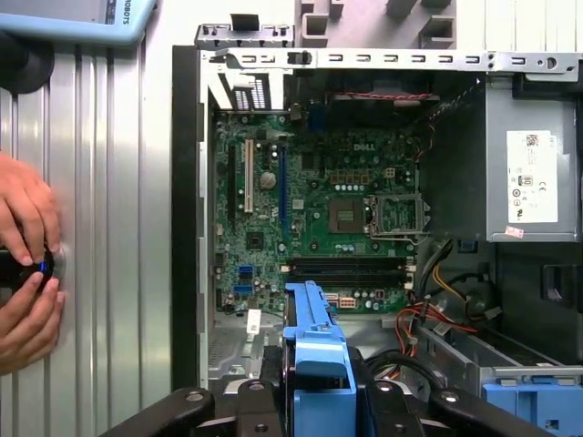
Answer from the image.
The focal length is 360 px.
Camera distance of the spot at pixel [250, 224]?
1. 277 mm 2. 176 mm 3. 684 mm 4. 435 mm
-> 4.
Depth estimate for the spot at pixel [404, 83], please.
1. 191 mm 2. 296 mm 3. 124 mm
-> 2.
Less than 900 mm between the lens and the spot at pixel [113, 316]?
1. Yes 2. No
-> 1.
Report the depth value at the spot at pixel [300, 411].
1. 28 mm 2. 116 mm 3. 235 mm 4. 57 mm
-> 2.
